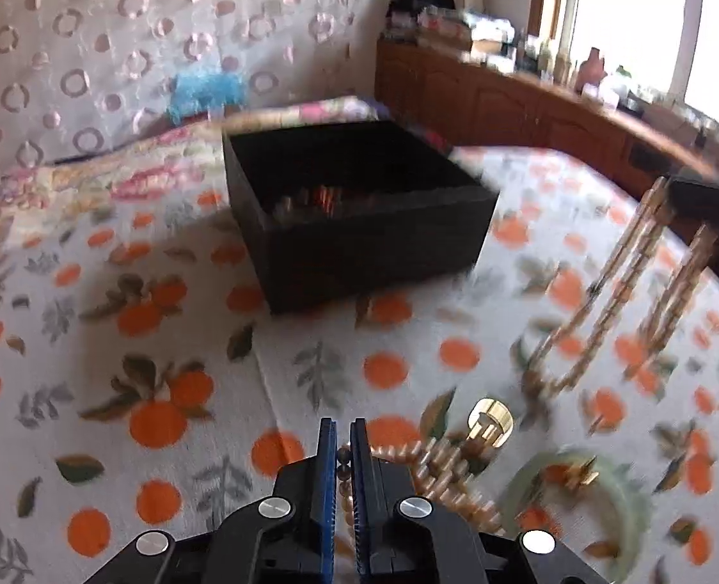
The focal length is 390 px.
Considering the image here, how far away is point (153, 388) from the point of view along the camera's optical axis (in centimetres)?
15.9

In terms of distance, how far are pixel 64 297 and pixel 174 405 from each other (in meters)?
0.121

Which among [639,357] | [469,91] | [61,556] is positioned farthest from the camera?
[469,91]

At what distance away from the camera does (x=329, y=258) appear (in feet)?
0.602

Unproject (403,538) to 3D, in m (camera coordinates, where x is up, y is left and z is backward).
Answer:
(-0.051, -0.010, -0.071)

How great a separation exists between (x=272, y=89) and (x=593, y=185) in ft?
6.244

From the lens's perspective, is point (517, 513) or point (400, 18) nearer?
point (517, 513)

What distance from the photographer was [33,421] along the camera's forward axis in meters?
0.135

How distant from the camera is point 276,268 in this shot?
0.567ft

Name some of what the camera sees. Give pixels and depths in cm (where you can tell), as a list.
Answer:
- black box (363, 255): 19.1 cm
- small gold pendant (577, 473): 14.0 cm
- long pearl necklace (626, 288)
- low cabinet (536, 102): 128.6 cm
- green bangle (593, 512)
- orange-print bedspread (151, 345): 17.6 cm

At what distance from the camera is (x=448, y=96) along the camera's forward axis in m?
1.687

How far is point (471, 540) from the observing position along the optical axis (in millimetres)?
65

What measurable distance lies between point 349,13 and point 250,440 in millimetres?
2258

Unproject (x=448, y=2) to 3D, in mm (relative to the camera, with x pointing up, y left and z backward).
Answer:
(1584, -489, -1677)

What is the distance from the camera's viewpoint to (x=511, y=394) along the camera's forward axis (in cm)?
17.3

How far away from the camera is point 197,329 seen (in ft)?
0.614

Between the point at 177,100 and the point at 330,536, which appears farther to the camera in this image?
the point at 177,100

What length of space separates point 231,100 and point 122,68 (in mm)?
594
